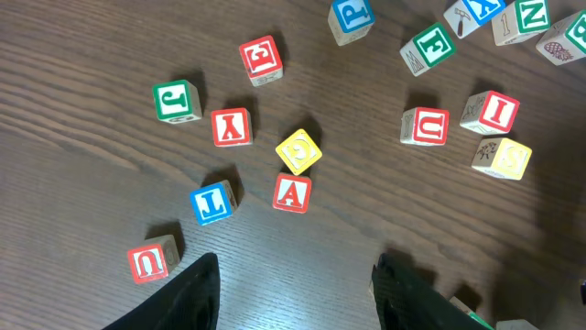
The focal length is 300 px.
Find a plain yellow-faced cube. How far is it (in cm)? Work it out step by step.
Pixel: (298, 150)
Endpoints: (284, 163), (313, 141)
Apparent size = √((313 - 284)² + (163 - 141)²) = 36 px
Actual size ≈ 3.1 cm
Depth = focal length · actual size / apparent size = 300 · 3.1 / 36 = 25.8 cm
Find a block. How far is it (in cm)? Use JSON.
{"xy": [351, 17], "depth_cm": 25.2}
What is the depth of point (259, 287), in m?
0.290
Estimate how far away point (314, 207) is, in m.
0.289
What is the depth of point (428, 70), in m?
0.287
